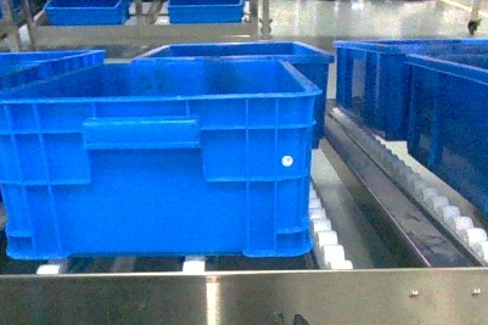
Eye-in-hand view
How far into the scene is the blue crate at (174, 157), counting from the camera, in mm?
Depth: 447 millimeters.
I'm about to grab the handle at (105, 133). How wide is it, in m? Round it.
Around 0.03 meters, I'd say.
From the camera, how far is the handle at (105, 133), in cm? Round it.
Maybe 43 centimeters.
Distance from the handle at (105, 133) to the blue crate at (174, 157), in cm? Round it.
About 6 centimeters, straight-line.
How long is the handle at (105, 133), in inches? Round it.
Best guess, 4 inches.
